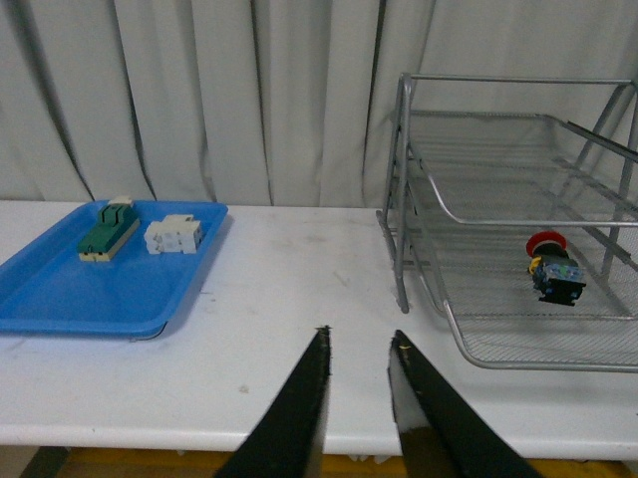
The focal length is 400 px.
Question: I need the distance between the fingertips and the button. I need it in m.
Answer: 0.336

